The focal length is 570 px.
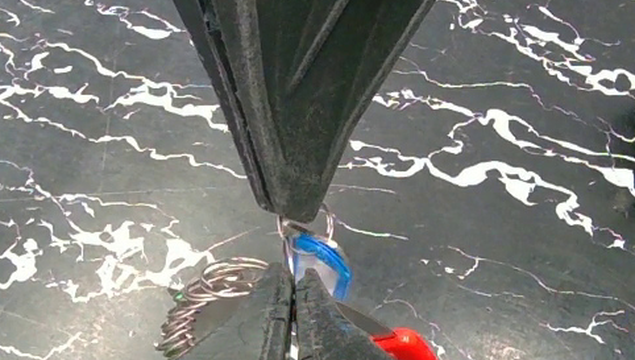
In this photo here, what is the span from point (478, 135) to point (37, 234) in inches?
10.36

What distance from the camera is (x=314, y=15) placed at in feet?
0.45

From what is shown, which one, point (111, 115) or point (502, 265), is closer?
point (502, 265)

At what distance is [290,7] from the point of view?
13.3cm

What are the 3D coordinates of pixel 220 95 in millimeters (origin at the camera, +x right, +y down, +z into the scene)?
(-25, -21, 145)

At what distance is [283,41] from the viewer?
13.5cm

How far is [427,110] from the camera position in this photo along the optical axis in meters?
0.36

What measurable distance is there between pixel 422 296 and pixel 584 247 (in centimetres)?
9.6

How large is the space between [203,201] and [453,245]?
14.1cm

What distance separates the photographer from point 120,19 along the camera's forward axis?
40.2 cm

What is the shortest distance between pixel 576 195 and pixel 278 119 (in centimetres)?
25.0

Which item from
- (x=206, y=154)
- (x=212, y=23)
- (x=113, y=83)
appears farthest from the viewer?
(x=113, y=83)

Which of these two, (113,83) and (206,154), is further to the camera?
(113,83)

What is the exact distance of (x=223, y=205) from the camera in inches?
12.64

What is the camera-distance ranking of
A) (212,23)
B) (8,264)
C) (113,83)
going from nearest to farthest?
(212,23) < (8,264) < (113,83)

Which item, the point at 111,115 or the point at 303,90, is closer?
the point at 303,90

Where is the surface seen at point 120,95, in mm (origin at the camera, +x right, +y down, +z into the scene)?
(-126, -54, 363)

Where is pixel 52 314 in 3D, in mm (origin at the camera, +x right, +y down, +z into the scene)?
(-136, 69, 283)

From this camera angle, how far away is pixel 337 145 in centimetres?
15.3

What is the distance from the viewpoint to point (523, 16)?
0.41 metres

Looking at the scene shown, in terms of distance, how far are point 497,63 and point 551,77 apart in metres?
0.04

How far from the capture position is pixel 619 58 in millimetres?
392

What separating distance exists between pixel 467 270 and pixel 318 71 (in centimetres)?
19.3
